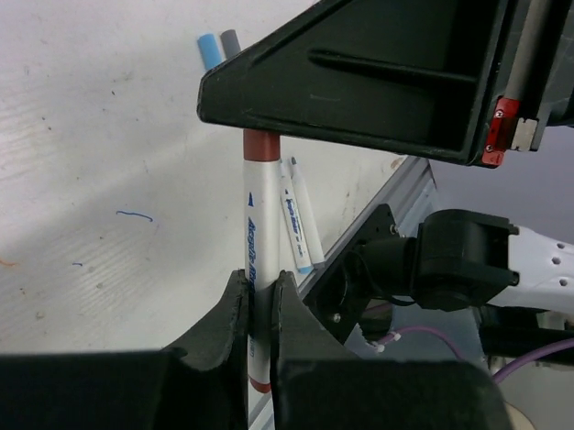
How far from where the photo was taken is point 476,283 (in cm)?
29.3

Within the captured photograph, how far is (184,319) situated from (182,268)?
0.117 ft

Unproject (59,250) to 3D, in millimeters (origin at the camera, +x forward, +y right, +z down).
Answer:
(195, -125, 20)

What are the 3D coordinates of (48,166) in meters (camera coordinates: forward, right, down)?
(0.196, -0.131, -0.027)

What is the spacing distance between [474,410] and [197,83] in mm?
286

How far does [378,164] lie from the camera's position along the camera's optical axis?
488 mm

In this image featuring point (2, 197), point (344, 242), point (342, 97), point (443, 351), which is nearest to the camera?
point (342, 97)

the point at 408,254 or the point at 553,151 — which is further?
the point at 553,151

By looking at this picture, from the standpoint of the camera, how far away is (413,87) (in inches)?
4.29

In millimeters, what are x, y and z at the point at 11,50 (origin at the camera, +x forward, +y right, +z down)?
(189, -145, -86)

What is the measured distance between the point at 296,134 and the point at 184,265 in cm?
17.2

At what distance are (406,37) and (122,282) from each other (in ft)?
0.659

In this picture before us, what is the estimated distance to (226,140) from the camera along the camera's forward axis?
29.2 centimetres

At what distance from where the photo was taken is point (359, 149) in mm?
454

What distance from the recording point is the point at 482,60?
0.328 ft

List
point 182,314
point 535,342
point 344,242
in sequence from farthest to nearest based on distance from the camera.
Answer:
point 535,342 → point 344,242 → point 182,314

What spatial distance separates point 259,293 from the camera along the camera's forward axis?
0.393 feet

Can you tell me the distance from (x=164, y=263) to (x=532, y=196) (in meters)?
0.567

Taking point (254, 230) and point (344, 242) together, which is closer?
point (254, 230)

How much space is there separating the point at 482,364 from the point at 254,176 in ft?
2.698

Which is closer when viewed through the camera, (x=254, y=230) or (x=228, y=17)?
(x=254, y=230)

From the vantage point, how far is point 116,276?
0.217 metres

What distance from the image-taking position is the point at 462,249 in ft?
0.985
